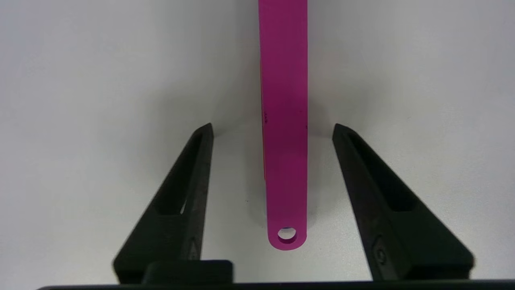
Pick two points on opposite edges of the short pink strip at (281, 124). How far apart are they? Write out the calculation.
Actual span ~ 2.0 cm
Endpoints: (262, 125), (307, 124)
Span in pixels = sqrt((307 - 262)**2 + (125 - 124)**2) = 45 px
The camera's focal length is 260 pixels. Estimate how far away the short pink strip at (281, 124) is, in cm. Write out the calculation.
Distance = focal length * actual span / span in pixels = 260 * 2.0 / 45 = 11.6 cm
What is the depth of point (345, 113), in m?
0.129
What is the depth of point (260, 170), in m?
0.136
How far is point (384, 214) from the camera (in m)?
0.077
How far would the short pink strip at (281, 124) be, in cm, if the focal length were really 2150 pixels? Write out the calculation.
Distance = focal length * actual span / span in pixels = 2150 * 2.0 / 45 = 95.6 cm
